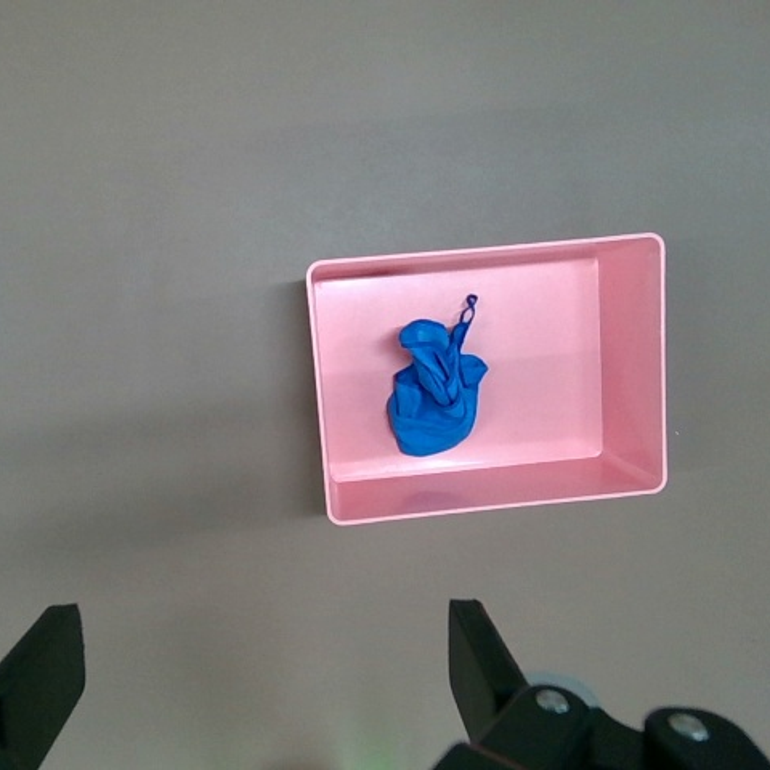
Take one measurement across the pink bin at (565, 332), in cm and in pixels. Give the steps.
Physical span ≈ 33.4 cm
Edges: (318, 394), (663, 365)
Apparent span = √((663 - 318)² + (394 - 365)²) = 346 px
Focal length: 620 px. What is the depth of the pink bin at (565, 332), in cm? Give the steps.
Depth = focal length × physical span / apparent span = 620 × 33.4 / 346 = 59.8 cm
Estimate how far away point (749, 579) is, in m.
0.703
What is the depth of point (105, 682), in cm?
69.9
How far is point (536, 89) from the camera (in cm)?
61.8
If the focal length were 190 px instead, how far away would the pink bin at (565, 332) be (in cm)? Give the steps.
Depth = focal length × physical span / apparent span = 190 × 33.4 / 346 = 18.3 cm
